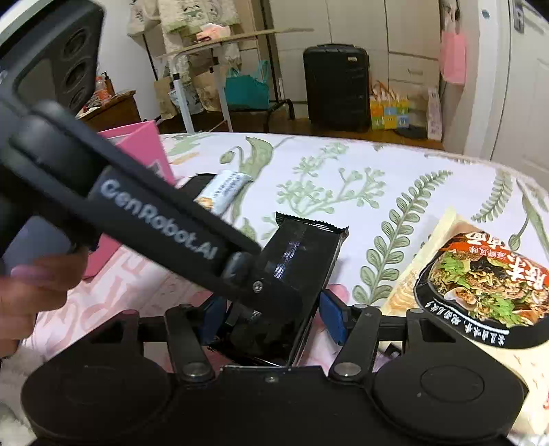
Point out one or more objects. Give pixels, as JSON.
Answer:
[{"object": "pink box", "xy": [137, 151]}]

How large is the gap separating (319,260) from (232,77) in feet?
4.789

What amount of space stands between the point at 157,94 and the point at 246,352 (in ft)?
6.685

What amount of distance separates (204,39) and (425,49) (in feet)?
4.118

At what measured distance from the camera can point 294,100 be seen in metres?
1.536

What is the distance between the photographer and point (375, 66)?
1.212 meters

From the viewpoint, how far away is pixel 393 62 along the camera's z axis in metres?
1.151

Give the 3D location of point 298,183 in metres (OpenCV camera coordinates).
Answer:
(0.035, -0.068, 0.316)

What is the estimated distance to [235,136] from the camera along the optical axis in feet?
1.565

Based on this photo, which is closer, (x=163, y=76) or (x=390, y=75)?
(x=390, y=75)

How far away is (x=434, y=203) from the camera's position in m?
0.252

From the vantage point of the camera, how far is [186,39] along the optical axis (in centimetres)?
109.5

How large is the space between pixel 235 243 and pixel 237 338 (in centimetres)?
7.1

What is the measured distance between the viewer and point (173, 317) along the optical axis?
0.282ft

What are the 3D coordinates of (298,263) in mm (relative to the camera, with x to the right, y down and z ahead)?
(17, 16, 156)

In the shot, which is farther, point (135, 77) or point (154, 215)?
point (135, 77)

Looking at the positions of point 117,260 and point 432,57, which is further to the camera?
point 432,57

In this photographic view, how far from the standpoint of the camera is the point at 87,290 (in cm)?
24.2
